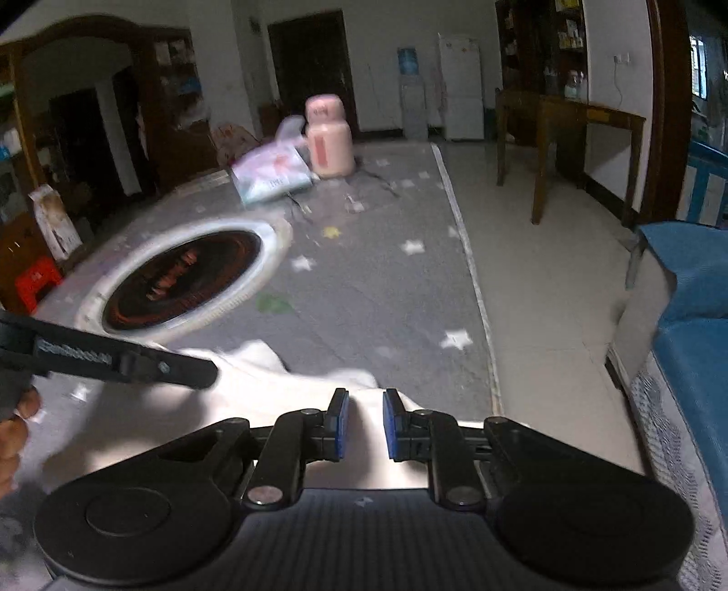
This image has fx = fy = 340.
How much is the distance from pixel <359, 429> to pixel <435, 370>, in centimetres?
8.3
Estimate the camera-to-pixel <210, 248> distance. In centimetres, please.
42.3
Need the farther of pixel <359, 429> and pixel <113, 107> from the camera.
pixel <113, 107>
